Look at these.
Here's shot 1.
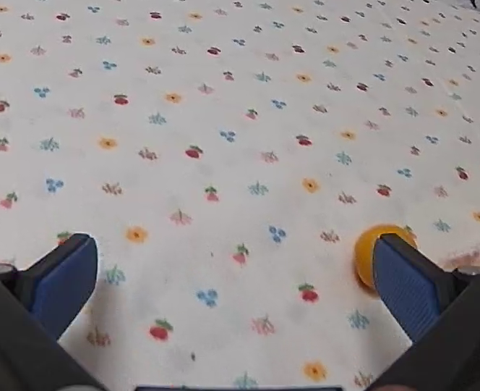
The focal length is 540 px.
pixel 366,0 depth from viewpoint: 40.2 cm
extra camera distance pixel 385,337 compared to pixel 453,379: 11.9 cm
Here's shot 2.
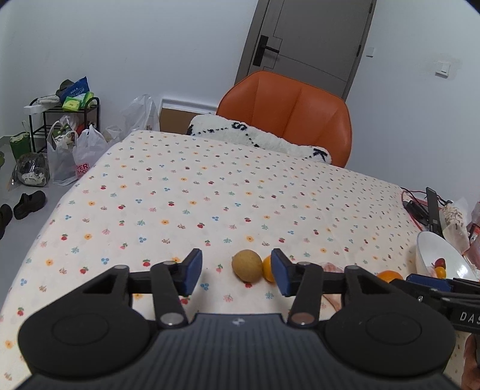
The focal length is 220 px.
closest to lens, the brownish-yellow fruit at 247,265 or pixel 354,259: The brownish-yellow fruit at 247,265
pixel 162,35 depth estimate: 114.6 cm
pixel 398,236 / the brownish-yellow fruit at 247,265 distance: 30.0 cm
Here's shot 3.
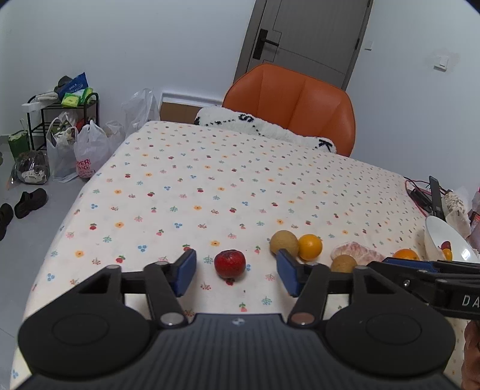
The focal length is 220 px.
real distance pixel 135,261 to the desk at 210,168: 17.1 cm
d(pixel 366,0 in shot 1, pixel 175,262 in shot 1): 30.3 cm
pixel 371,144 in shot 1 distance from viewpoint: 26.6 cm
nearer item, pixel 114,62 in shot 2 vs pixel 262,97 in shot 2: Pixel 262,97 in shot 2
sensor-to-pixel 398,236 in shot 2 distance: 31.1 cm
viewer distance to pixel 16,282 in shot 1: 10.7 cm
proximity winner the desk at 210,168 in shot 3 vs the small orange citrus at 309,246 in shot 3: The small orange citrus
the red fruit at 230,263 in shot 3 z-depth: 15.7 cm
